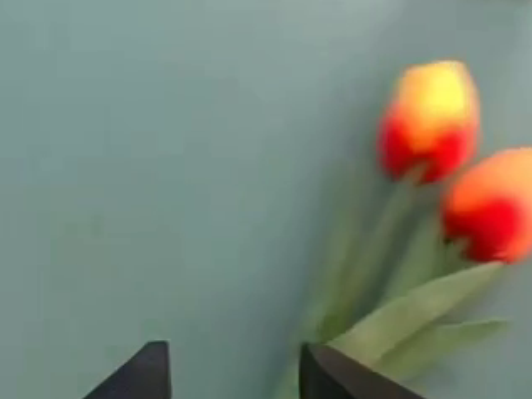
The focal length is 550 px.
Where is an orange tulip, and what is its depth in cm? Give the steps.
Pixel: (428, 131)
Opposite edges: (429, 64), (429, 180)
Apparent size = 180 - 64 = 116 px
True size ≈ 4.3 cm
Depth = focal length * true size / apparent size = 550 * 4.3 / 116 = 20.4 cm
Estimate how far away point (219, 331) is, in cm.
20.4
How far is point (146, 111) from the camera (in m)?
0.218
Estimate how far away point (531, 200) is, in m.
0.184
